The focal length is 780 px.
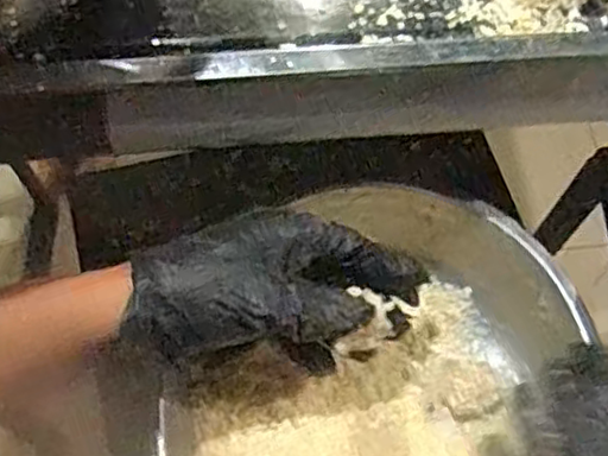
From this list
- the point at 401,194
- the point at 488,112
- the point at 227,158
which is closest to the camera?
the point at 488,112

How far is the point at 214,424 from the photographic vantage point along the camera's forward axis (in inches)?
17.57

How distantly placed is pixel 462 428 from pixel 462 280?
0.090m

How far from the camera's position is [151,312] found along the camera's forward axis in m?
0.345

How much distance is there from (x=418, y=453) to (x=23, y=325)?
9.34 inches

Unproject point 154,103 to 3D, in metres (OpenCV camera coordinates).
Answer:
(-0.069, -0.058, 0.362)

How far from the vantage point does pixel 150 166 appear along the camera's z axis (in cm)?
54.1

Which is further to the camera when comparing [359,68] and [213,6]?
[213,6]

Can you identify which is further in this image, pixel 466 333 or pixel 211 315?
pixel 466 333

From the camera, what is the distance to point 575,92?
392mm

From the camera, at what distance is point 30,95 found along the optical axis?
34.2 cm

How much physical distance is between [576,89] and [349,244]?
141 millimetres

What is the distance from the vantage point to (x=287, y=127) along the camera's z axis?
1.278 feet

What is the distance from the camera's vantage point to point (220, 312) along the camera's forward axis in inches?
13.95

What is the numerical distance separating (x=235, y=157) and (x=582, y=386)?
0.939ft

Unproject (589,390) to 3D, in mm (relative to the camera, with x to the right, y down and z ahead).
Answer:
(126, 71, 342)

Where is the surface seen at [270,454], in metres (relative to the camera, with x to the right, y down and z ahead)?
(-0.018, 0.121, 0.426)

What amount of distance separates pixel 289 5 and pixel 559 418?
245 mm

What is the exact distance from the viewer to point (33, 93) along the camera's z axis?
341 millimetres

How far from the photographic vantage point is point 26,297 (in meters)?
0.343

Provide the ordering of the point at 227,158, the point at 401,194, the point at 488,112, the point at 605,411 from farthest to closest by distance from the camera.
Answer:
1. the point at 227,158
2. the point at 401,194
3. the point at 488,112
4. the point at 605,411

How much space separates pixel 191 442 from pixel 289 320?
4.77 inches

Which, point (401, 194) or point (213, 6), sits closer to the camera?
point (213, 6)
